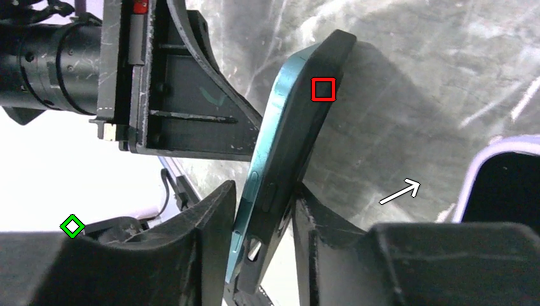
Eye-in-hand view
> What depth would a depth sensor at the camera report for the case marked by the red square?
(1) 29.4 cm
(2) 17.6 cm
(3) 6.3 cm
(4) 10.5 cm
4
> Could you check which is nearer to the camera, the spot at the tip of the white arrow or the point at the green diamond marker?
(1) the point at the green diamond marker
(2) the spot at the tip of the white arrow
2
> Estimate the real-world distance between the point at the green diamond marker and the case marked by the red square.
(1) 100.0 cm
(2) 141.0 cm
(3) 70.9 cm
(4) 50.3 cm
3
